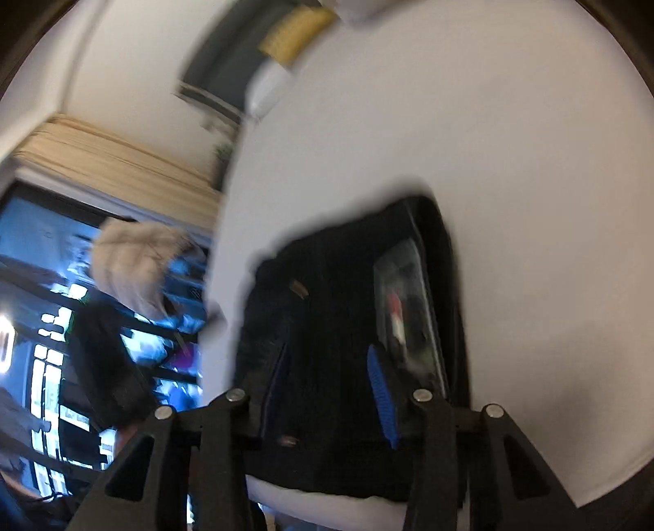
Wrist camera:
Input: Check whether the distance from the camera to point column 464, row 178 is below 70 millimetres.
Output: No.
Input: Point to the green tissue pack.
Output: Not in the image.
Input: Guess how far the beige jacket is from the lens. A rough figure will do. Spell it out.
Output: Nine hundred sixty-five millimetres.
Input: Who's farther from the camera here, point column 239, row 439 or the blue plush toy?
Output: Not in frame.
